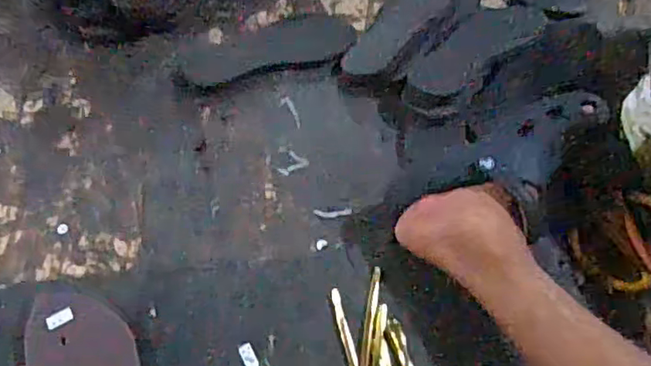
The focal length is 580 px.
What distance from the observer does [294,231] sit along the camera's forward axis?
0.646 meters

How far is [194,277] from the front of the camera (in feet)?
1.992

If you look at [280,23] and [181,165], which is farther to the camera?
[280,23]

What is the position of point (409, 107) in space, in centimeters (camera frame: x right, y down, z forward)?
(10.1, -9.1, 70.7)

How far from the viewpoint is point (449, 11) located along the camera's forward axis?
2.628ft

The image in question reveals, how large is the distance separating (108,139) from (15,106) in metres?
0.143

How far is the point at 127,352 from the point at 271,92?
1.188 feet

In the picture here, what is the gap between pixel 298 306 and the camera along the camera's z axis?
0.594m

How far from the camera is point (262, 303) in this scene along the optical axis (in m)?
0.597

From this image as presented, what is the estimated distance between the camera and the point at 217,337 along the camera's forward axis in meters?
0.573

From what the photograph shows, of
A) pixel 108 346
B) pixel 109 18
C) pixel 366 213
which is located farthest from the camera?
pixel 109 18

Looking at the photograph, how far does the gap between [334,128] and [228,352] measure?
11.60 inches

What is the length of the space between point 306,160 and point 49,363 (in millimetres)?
347

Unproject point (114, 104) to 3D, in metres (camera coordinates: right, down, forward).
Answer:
(-0.270, -0.100, 0.721)

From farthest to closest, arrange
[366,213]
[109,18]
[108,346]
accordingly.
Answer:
[109,18] > [366,213] > [108,346]

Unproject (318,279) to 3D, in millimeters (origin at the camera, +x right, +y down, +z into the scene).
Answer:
(-8, 101, 608)

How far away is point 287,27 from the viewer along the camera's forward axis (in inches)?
31.75

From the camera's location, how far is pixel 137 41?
0.760 metres

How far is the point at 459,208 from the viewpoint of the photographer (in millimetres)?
592

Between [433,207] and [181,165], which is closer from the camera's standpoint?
[433,207]

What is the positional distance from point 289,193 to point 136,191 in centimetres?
17.8

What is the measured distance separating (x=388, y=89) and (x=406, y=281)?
0.253 meters

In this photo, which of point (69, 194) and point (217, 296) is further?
point (69, 194)
